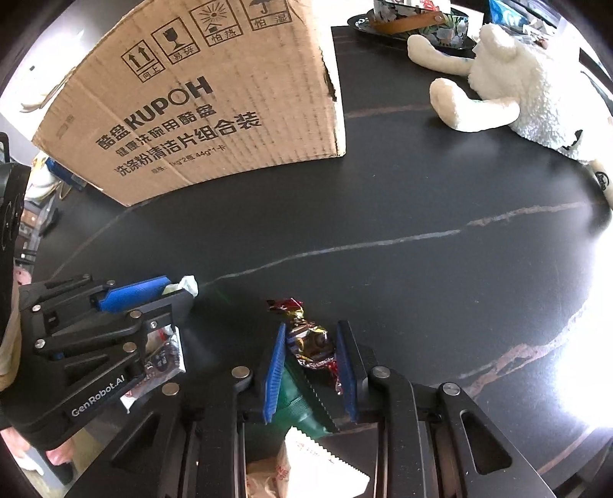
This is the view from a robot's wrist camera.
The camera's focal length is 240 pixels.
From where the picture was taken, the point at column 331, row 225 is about 148 mm away.
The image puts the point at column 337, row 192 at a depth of 154 mm.
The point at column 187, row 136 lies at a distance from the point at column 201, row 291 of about 107 mm.
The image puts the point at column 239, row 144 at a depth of 140 mm.
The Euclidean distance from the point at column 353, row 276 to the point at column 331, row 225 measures 35 mm.
